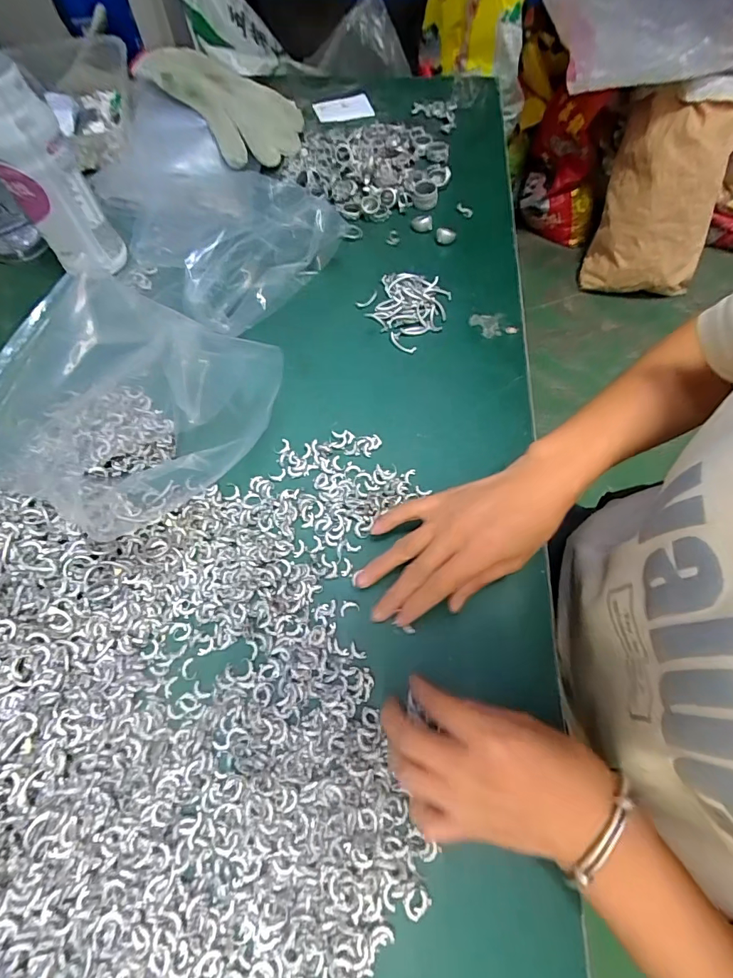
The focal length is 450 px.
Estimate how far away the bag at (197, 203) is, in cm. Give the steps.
Endpoints: (132, 84), (346, 231)
Real size ~ 27.5 cm
Apparent size = sqrt((346 - 132)**2 + (231 - 84)**2) = 260 px
Distance from the camera = focal length * real size / apparent size = 450 * 27.5 / 260 = 47.6 cm
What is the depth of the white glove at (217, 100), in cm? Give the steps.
Endpoints: (158, 48), (281, 162)
Real size ~ 20.1 cm
Apparent size = sqrt((281 - 158)**2 + (162 - 48)**2) = 168 px
Distance from the camera = focal length * real size / apparent size = 450 * 20.1 / 168 = 53.8 cm
